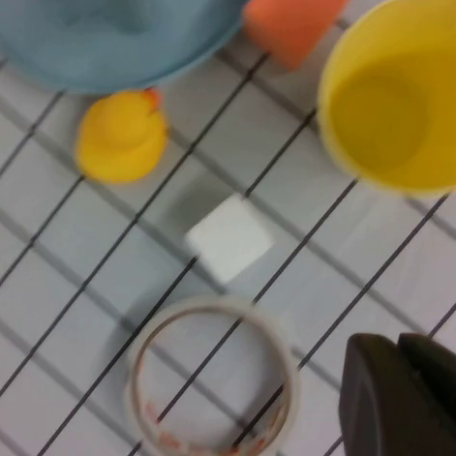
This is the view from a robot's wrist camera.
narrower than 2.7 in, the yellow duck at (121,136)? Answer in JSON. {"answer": true}
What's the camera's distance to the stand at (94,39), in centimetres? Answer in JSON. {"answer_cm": 34.0}
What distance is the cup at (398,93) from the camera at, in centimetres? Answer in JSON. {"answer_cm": 31.1}
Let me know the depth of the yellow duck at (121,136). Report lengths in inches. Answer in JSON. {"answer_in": 12.0}
